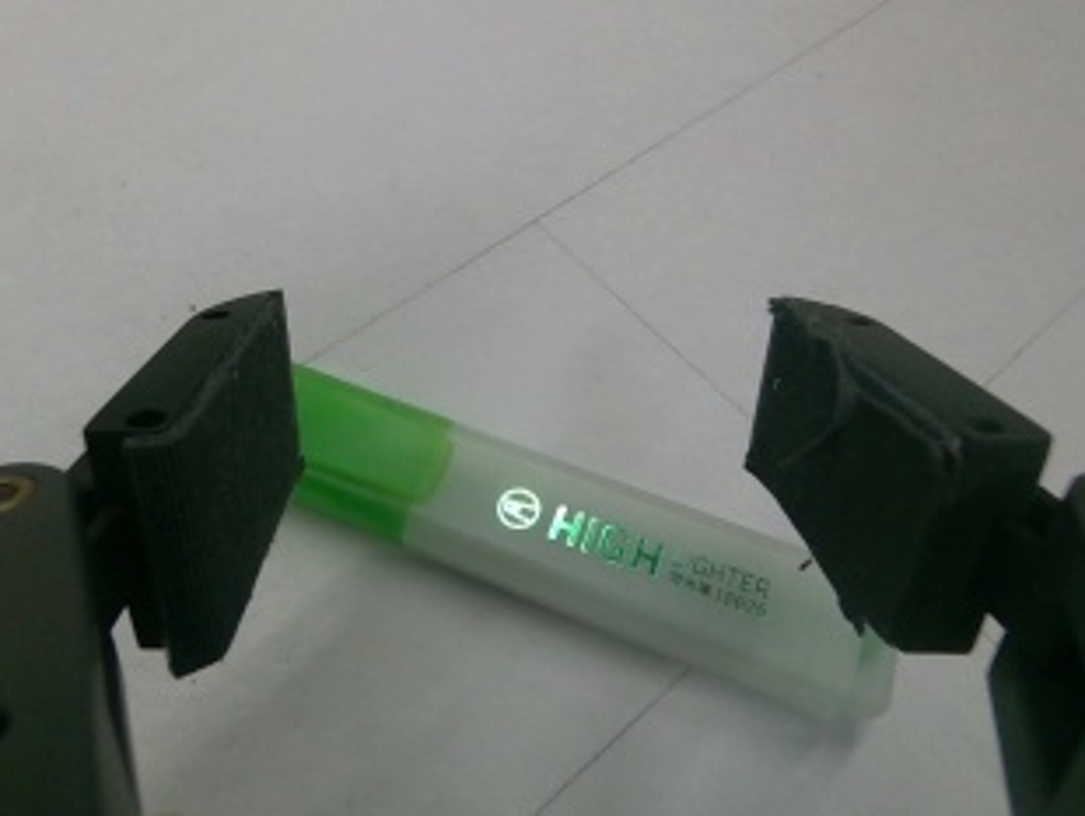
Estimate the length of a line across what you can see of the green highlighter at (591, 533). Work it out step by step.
Real size ≈ 2.4 cm
Edge pixels: (560, 610), (614, 480)
Size in the image = sqrt((614 - 560)^2 + (610 - 480)^2) = 141 px
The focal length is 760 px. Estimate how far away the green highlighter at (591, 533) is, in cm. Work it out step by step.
Depth = focal length * real size / size in the image = 760 * 2.4 / 141 = 12.9 cm
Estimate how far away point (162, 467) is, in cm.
7.4
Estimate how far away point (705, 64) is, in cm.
20.4
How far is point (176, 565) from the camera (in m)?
0.08
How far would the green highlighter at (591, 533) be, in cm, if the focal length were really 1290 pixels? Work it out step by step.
Depth = focal length * real size / size in the image = 1290 * 2.4 / 141 = 22.0 cm
